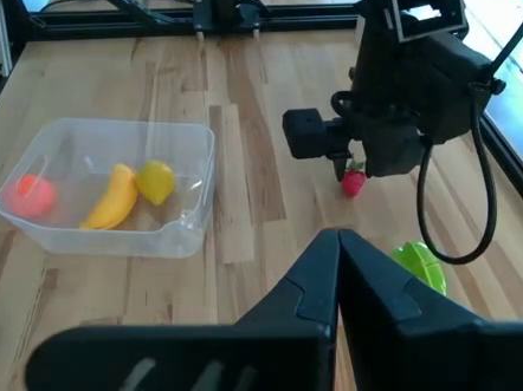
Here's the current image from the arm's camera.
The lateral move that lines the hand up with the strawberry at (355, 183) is six centimetres right.
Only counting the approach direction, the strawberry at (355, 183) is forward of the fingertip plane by thirty-six centimetres.
